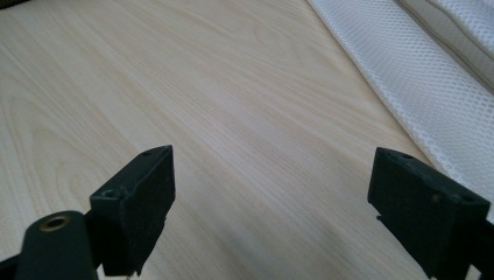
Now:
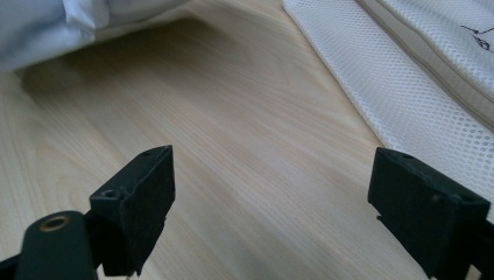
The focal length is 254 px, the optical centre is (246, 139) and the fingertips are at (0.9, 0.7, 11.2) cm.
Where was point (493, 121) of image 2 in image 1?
out of view
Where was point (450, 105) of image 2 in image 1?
[478, 91]
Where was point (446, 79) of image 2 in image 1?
[473, 62]
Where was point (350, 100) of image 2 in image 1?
[369, 85]
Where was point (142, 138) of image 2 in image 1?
[147, 122]
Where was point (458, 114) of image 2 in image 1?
[487, 101]
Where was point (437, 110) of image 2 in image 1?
[464, 96]
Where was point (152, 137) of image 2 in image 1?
[157, 121]
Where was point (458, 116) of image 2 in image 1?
[487, 102]
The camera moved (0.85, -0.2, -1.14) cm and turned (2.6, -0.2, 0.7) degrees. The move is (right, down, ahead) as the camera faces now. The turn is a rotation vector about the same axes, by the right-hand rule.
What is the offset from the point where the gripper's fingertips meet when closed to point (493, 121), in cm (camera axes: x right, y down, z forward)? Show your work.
Match in image 1: out of view, so can't triangulate
Estimated depth ≈ 15.4 cm
Right of the camera = (x - centre x) * depth / focal length = (493 - 246) * 15.4 / 254 = 15.0 cm
Down from the camera = (y - centre y) * depth / focal length = (121 - 139) * 15.4 / 254 = -1.1 cm
Offset = (right, down, depth) - fingertips = (15.0, -1.1, 15.4) - (0.9, 0.7, 11.2) = (14.1, -1.8, 4.2) cm
Would the fingertips close on that exact spot? no
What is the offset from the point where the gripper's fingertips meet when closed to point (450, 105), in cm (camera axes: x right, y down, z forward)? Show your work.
Match in image 1: (478, 91)
Lens distortion: small
Without the rotation = (478, 91) rotated by (-2.6, 0.2, -0.7) degrees = (477, 100)
Parallax in x = 477 - 450 = 27 px
Pixels from centre = 477 - 246 = 231 px
Depth = (focal length * move right - pixels from centre * move ahead) / parallax = (254 * 0.85 - 231 * (-1.14)) / 27 = (215.9 - (-263.34)) / 27 = 479.24 / 27 = 17.7 cm
Right of the camera = (x - centre x) * depth / focal length = (450 - 246) * 17.7 / 254 = 14.2 cm
Down from the camera = (y - centre y) * depth / focal length = (105 - 139) * 17.7 / 254 = -2.4 cm
Offset = (right, down, depth) - fingertips = (14.2, -2.4, 17.7) - (0.9, 0.7, 11.2) = (13.3, -3.1, 6.5) cm
Would the fingertips close on that exact spot? no
